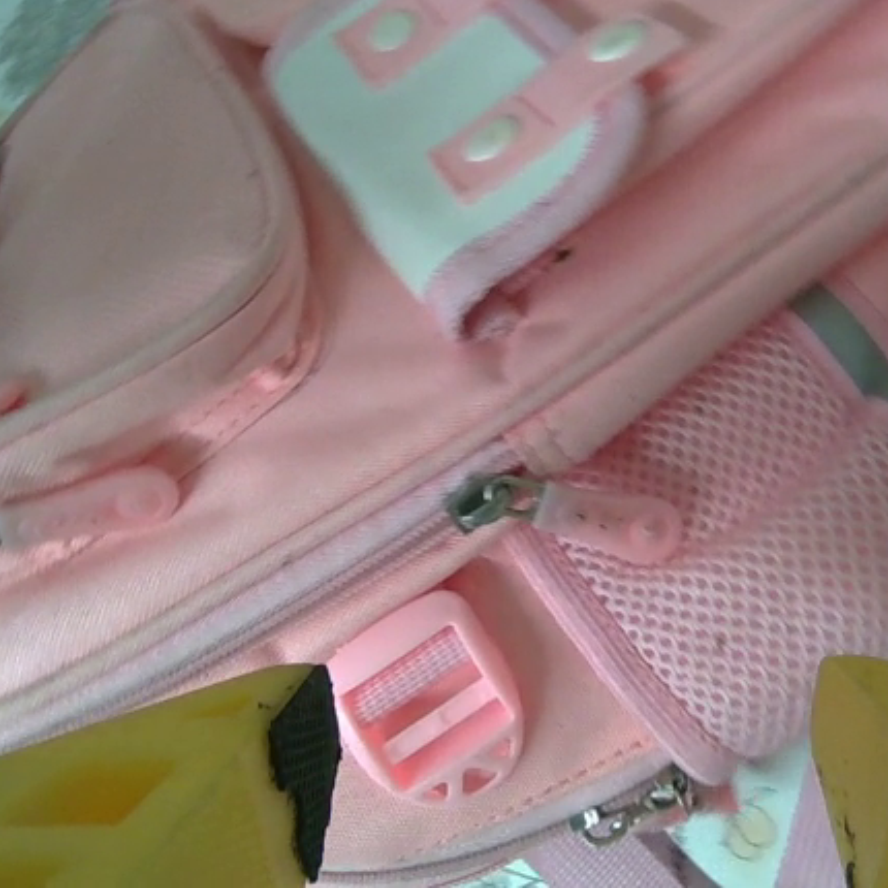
Q: Exercise: find the lateral displacement from the fingertips to the pink plastic buckle at (426, 711).
A: right 2.7 cm B: left 2.7 cm
A: B
Q: would 10 cm of forward travel leave the gripper short of the pink plastic buckle at (426, 711)
A: Yes B: No
A: B
Q: vertical gripper-frame offset to the pink plastic buckle at (426, 711)?
A: up 5.1 cm B: down 5.1 cm
A: B
